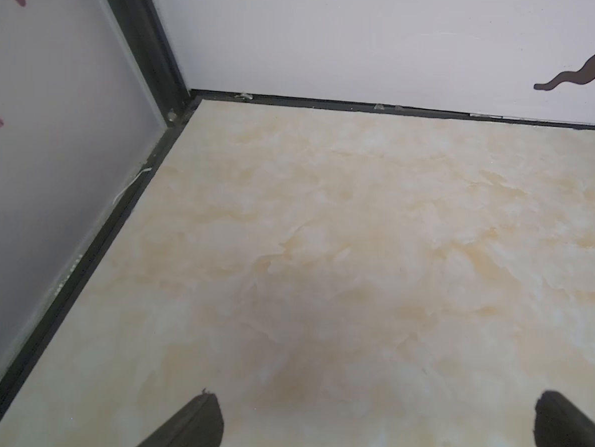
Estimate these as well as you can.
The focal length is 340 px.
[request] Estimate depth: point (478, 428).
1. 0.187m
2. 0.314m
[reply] 1.
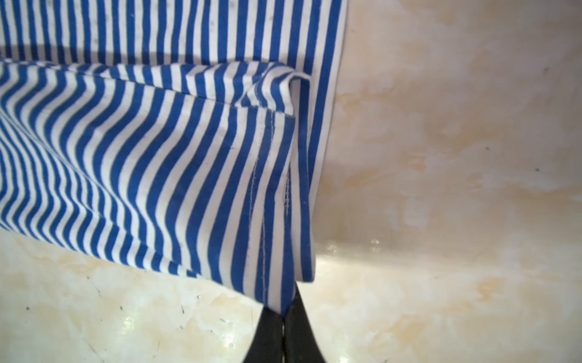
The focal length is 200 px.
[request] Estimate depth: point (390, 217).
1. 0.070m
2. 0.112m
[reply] 2.
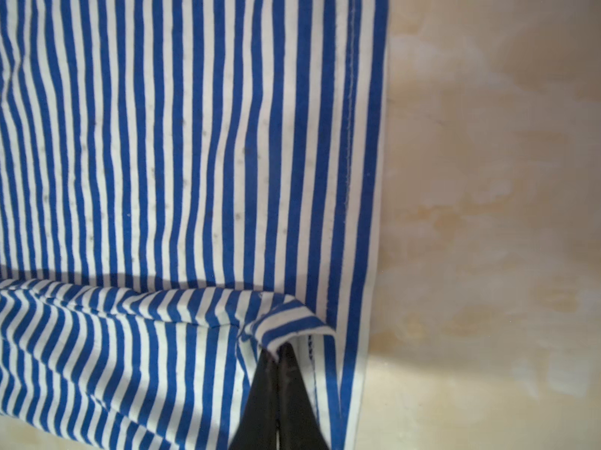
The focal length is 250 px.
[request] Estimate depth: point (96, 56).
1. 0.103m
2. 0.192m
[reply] 1.
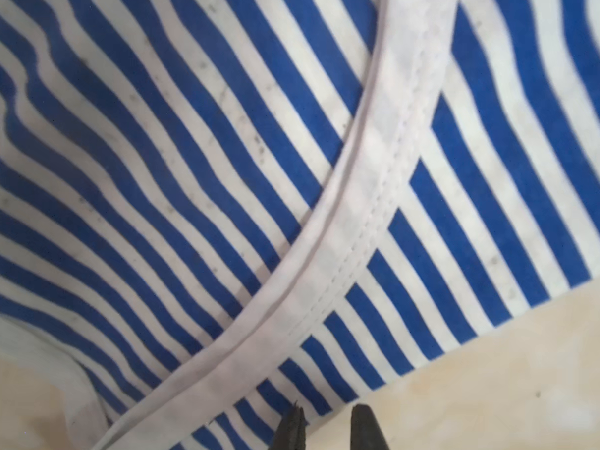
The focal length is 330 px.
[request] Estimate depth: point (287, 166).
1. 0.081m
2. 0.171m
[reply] 1.
